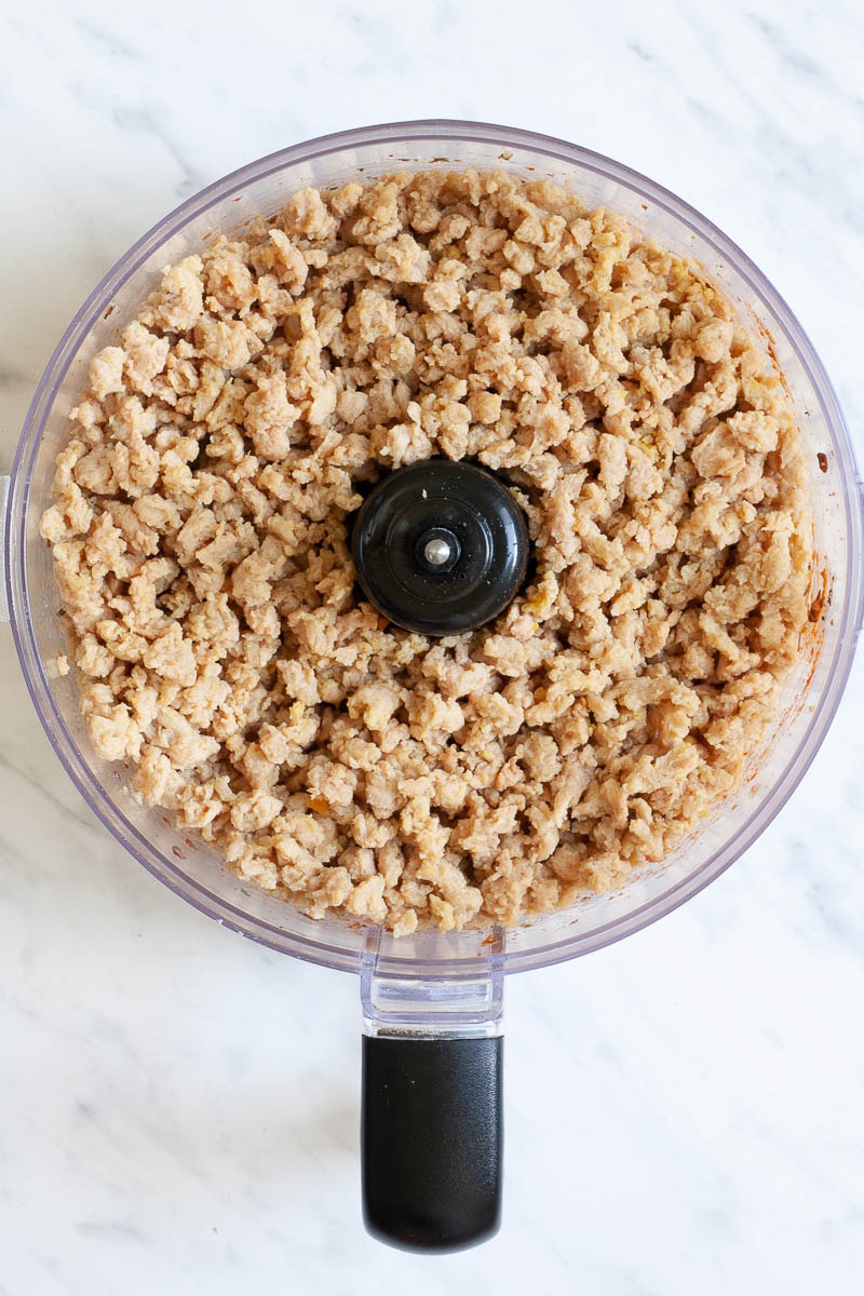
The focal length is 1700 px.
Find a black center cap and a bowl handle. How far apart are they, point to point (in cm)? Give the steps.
Black center cap: at (441, 547), depth ≈ 40.1 cm
Bowl handle: at (433, 1091), depth ≈ 40.9 cm
Difference in the image plane ≈ 13.0 cm
Depth difference = 40.9 − 40.1 = 0.8 cm
Distance = √(difference in the image plane² + depth difference²) = √(13.0² + 0.8²) = 13.0 cm
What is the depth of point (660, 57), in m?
0.475
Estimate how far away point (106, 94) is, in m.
0.471
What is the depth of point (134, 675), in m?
0.415
